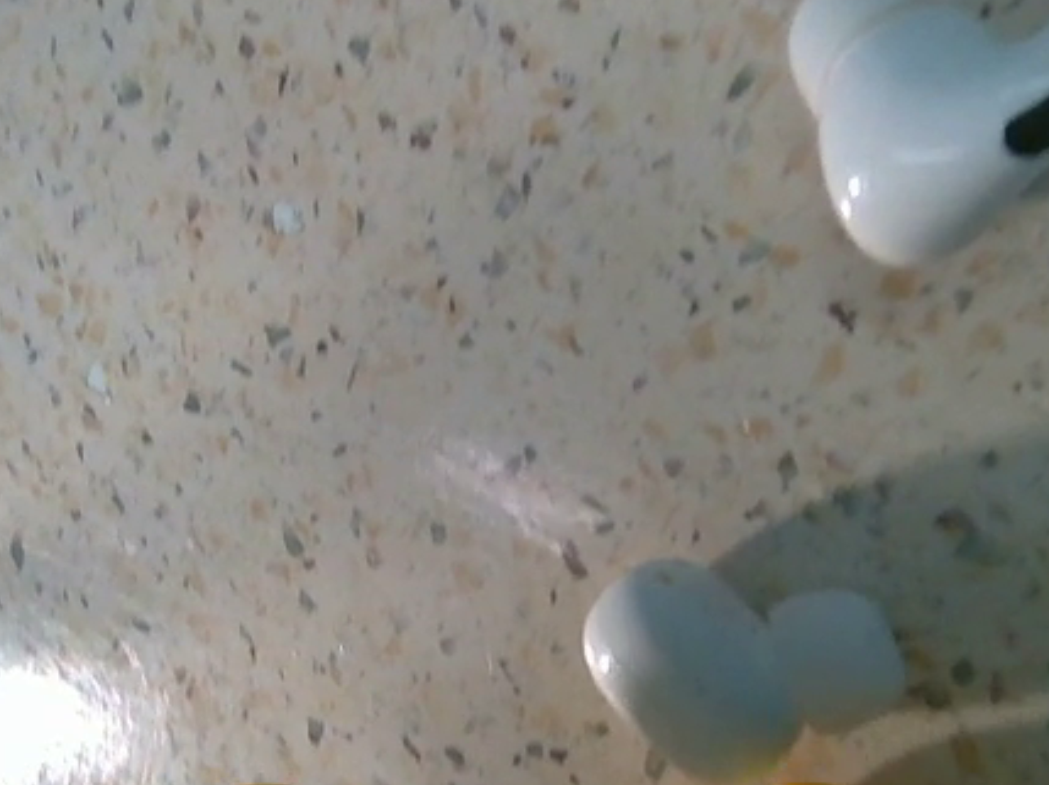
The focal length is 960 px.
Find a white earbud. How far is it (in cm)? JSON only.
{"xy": [722, 683], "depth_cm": 8.5}
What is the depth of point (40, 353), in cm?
13.8
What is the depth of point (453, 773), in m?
0.113
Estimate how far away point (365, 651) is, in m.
0.117
